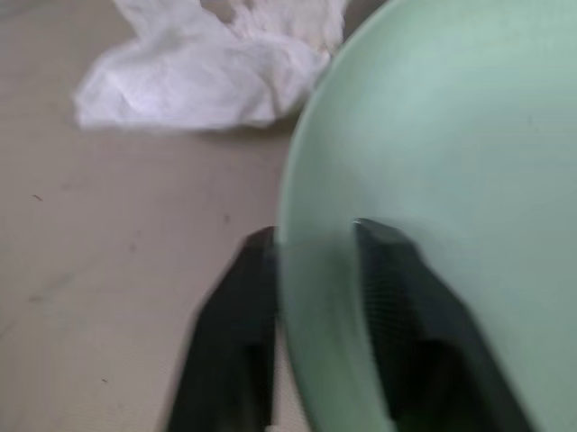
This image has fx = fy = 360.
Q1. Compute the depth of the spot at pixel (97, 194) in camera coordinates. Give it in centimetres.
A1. 11.7 centimetres

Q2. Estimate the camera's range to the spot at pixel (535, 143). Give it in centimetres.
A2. 10.4 centimetres

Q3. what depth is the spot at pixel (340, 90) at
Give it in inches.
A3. 3.7 inches

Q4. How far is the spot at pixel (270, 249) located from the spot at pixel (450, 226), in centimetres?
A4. 5.4 centimetres

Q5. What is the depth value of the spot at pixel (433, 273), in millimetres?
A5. 71 millimetres

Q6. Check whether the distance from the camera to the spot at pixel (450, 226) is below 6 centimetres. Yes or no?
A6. no

